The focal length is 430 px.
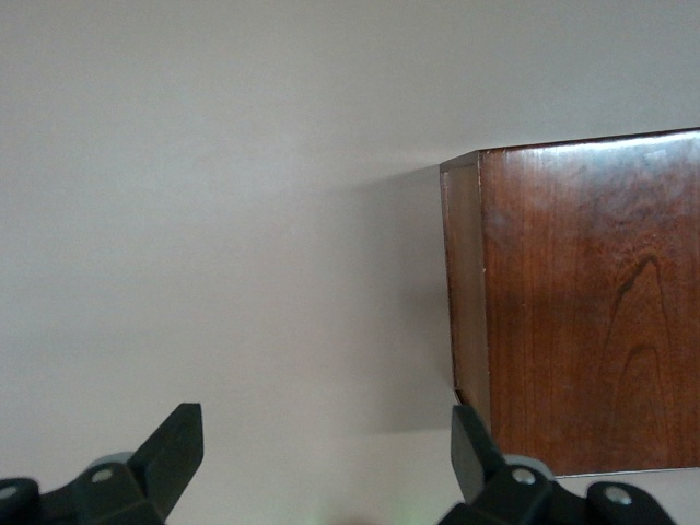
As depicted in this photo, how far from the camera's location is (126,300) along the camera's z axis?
64.8 cm

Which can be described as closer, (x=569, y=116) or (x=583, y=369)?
(x=583, y=369)

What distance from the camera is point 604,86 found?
573 millimetres

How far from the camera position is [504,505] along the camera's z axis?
0.308 feet

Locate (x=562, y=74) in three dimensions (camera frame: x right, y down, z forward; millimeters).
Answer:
(285, -262, 572)

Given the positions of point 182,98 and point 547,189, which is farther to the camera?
point 182,98

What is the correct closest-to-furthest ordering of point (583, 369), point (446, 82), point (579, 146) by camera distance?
point (579, 146), point (583, 369), point (446, 82)

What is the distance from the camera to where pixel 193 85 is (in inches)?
23.22

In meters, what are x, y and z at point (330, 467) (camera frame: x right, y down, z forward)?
(-0.037, 0.326, 0.686)

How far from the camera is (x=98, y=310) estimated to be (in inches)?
25.66

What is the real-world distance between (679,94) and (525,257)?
15.58 inches

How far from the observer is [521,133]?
1.926ft

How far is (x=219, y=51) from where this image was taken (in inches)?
22.86

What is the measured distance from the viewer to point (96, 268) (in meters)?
0.641

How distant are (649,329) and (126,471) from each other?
0.462m

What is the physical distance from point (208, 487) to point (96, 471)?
2.263ft

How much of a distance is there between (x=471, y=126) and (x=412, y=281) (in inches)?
9.21
